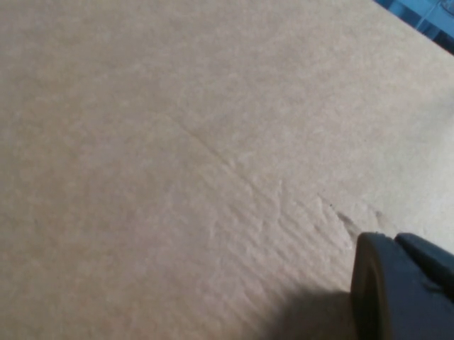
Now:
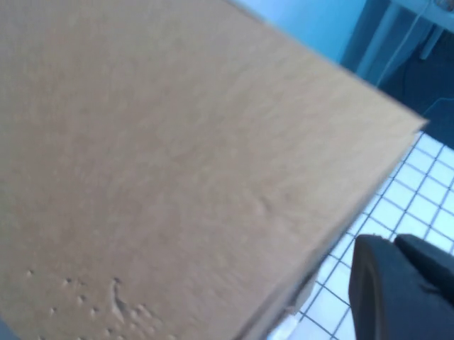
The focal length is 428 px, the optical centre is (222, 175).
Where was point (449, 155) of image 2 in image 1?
out of view
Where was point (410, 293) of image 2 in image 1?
on the gripper
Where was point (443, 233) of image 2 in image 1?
out of view
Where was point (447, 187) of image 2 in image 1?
out of view
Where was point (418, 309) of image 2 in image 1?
on the gripper
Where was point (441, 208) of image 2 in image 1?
out of view
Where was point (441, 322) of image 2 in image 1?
on the gripper
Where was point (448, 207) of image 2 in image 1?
out of view
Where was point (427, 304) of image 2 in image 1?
on the gripper
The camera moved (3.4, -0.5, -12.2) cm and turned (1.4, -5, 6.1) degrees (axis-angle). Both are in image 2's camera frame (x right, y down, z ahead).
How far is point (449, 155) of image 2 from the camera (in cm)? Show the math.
Match in image 1: out of view, so can't triangulate
Depth ≈ 73.8 cm
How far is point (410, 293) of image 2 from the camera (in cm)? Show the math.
Match in image 1: it moves with the camera, so can't triangulate
Depth ≈ 8.5 cm
